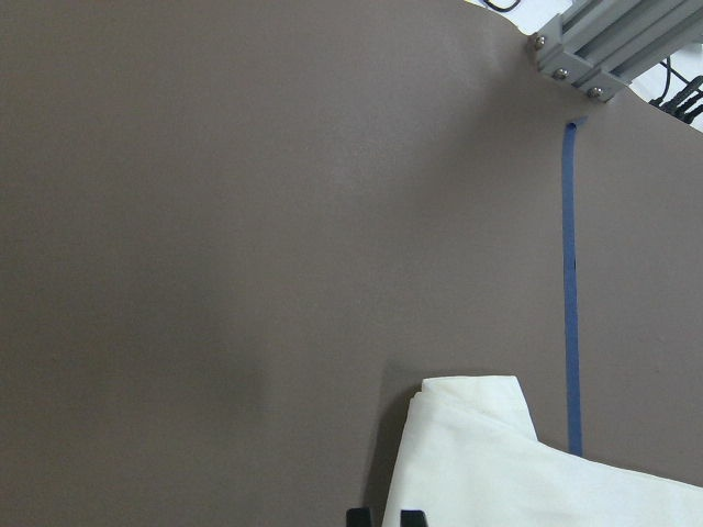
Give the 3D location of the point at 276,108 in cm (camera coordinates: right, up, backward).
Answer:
(-3.8, 8.0, -25.8)

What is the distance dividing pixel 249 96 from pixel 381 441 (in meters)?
0.18

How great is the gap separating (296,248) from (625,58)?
25.6 cm

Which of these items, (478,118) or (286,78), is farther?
(478,118)

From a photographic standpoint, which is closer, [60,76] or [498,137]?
[60,76]

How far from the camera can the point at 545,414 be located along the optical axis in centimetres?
27.6

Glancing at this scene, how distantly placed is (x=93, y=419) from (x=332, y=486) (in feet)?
0.33

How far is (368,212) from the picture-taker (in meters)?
0.27

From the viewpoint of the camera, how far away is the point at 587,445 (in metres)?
0.28

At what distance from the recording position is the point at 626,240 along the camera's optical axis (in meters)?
0.34

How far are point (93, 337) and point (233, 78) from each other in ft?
0.46

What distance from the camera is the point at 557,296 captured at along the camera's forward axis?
30.4cm

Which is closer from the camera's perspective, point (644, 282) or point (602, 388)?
point (602, 388)

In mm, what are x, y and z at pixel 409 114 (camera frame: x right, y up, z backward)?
(33, 88, -295)

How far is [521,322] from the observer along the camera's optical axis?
11.30 inches

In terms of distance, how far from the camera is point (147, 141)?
0.23 meters

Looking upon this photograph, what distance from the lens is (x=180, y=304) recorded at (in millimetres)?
213

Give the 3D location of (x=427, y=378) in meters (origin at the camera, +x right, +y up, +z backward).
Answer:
(0.037, -0.055, -0.252)

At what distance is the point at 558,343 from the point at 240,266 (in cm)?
18.7

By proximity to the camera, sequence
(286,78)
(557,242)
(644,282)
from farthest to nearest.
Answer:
(644,282) > (557,242) > (286,78)

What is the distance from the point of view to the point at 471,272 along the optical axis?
0.28 meters

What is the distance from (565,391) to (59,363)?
25.0 centimetres

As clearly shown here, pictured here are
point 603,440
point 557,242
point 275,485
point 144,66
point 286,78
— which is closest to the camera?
point 275,485
